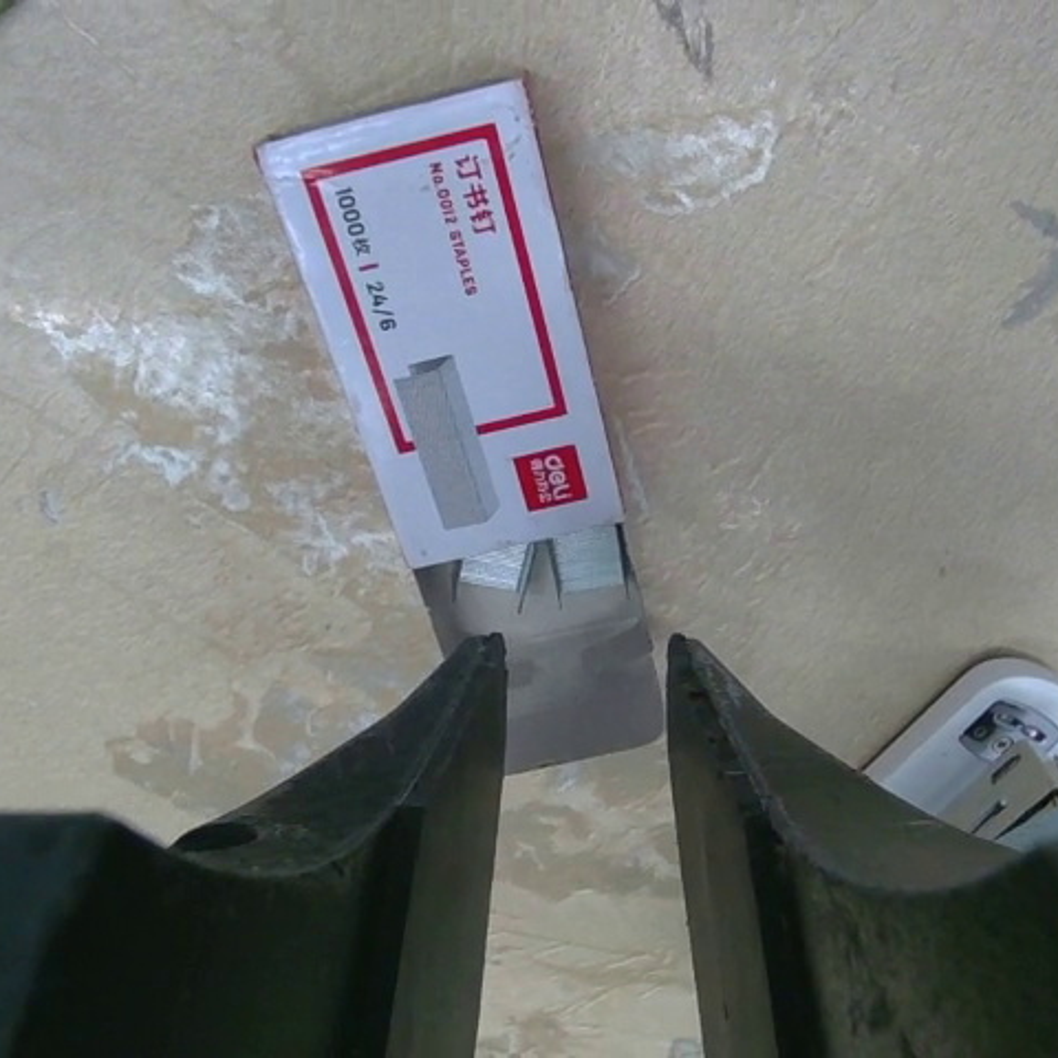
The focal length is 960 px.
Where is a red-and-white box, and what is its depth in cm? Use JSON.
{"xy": [408, 188], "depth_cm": 12.9}
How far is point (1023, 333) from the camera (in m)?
0.16
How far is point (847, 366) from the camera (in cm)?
16.2
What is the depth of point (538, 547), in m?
0.17
